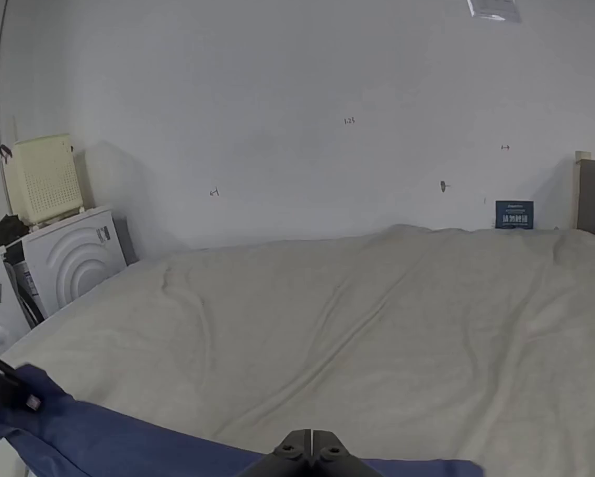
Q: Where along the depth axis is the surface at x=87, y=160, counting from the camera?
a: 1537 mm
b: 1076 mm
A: a
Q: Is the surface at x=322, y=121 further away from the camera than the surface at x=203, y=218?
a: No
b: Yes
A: a
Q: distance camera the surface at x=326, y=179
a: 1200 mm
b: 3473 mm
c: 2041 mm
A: a
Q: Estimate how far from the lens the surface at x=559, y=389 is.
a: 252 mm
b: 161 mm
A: a
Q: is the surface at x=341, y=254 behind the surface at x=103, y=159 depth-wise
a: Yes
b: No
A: b
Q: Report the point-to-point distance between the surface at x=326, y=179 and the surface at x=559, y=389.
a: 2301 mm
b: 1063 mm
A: b
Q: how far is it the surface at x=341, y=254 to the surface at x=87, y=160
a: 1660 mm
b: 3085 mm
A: a
